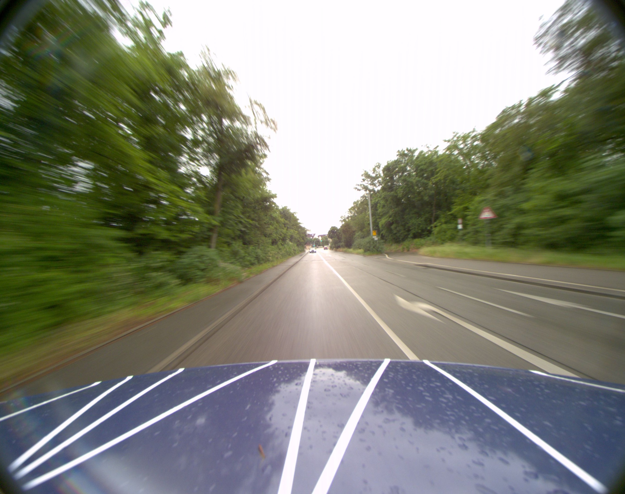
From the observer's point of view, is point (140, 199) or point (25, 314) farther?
point (140, 199)

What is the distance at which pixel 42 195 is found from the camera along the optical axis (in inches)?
211

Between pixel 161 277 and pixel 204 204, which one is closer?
pixel 161 277

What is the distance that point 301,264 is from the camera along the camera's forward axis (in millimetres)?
22411

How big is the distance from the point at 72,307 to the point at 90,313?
1.60 ft

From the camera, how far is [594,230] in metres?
9.26

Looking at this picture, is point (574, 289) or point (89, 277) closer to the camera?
point (89, 277)

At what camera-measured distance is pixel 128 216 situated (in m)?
9.53

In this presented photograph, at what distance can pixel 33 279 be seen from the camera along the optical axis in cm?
448

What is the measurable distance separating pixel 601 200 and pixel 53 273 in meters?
17.6

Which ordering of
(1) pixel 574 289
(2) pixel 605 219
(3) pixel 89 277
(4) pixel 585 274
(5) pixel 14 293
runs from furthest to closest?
(2) pixel 605 219 → (4) pixel 585 274 → (1) pixel 574 289 → (3) pixel 89 277 → (5) pixel 14 293

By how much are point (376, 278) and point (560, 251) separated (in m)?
9.07

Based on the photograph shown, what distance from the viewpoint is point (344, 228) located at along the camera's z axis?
5246cm

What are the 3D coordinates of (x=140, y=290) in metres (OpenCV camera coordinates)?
(-4.95, 1.18, 6.29)

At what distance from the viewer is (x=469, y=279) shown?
30.2 ft

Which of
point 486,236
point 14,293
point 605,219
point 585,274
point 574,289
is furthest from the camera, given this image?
point 486,236

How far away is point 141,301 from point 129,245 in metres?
4.54

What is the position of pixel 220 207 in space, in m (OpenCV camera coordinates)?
(-5.12, -2.28, 12.03)

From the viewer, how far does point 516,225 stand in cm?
1307

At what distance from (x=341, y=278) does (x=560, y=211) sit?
447 inches

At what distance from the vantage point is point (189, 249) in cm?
1081

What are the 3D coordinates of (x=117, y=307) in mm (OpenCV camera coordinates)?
(-4983, 1464, 5559)

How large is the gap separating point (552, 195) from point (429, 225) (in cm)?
2323
